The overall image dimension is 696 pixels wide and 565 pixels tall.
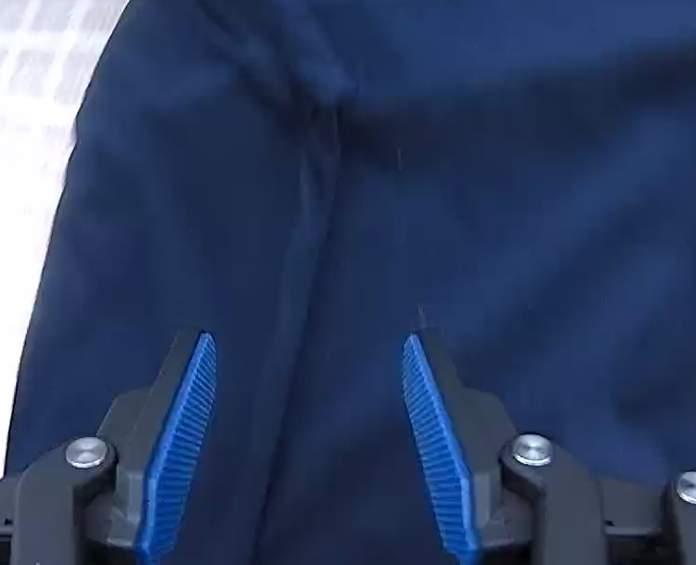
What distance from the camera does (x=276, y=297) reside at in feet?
0.712

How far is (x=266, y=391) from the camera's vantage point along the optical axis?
211 millimetres

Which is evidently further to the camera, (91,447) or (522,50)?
(522,50)

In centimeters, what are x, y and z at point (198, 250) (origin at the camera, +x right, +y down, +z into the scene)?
(-6.0, -1.2, 22.5)

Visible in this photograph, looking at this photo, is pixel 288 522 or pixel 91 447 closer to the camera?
pixel 91 447

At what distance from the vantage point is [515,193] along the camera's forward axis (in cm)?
20.4

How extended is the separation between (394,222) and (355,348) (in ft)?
0.163

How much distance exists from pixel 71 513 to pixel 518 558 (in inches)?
2.49

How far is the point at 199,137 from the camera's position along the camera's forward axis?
228 millimetres

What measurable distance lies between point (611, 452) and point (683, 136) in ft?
0.395

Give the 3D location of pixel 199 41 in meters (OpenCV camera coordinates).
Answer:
(-0.065, -0.106, 0.230)

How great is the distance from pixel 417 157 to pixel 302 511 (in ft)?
0.468

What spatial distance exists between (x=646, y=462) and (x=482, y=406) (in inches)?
4.83

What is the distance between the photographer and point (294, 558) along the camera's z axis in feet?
0.678

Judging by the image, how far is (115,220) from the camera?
0.755ft

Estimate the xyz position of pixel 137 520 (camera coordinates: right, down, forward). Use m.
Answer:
(-0.029, 0.036, 0.074)

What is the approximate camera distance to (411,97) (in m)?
0.209

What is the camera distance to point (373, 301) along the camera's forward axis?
0.693 feet

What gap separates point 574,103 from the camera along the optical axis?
0.643ft

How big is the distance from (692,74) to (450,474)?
191 mm
